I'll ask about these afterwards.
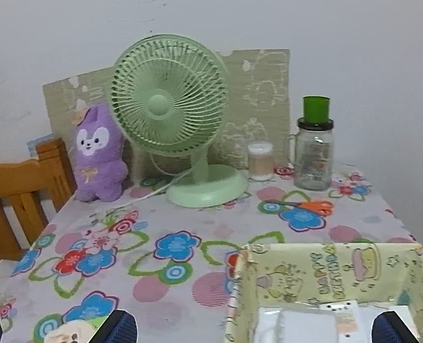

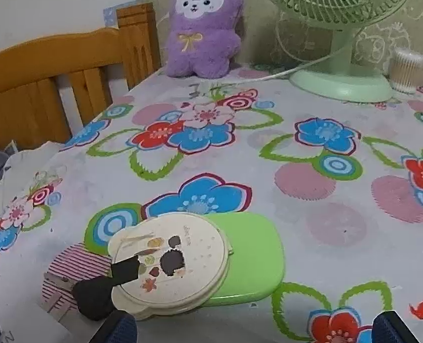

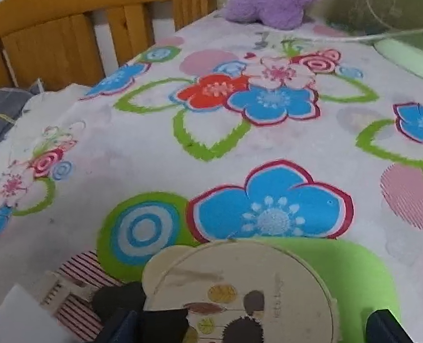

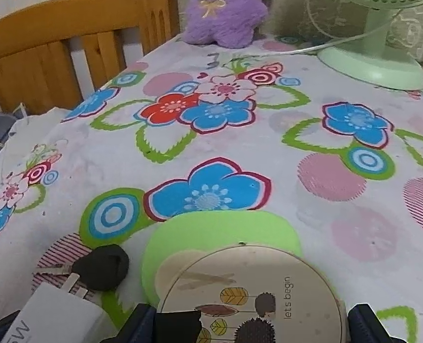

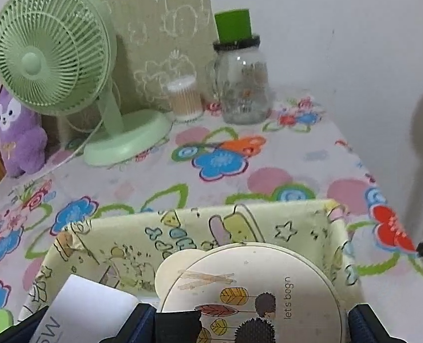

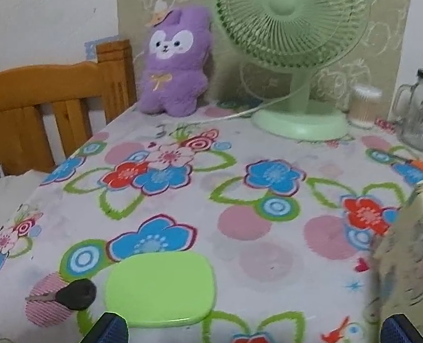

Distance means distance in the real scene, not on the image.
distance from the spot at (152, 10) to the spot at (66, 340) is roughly 0.611 m
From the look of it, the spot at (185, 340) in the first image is 0.306 m from the camera.
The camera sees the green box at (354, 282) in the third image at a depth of 0.116 m.
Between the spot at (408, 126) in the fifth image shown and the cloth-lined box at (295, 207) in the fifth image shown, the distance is 0.651 m.
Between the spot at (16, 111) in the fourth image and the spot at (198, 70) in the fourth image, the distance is 0.688 m.
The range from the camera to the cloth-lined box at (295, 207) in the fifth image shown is 0.176 m.
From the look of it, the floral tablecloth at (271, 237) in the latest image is 0.278 m from the camera.
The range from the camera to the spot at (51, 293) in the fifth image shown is 0.175 m.
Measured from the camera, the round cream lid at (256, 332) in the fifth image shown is 0.098 m away.
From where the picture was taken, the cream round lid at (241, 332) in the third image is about 0.096 m away.
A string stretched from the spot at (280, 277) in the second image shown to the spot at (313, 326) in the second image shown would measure 0.036 m.
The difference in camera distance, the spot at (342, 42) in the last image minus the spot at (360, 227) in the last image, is 0.071 m.
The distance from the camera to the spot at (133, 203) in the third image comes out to 0.170 m.
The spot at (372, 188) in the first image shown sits 0.583 m from the camera.
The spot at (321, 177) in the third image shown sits 0.173 m from the camera.
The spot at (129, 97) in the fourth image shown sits 0.348 m from the camera.
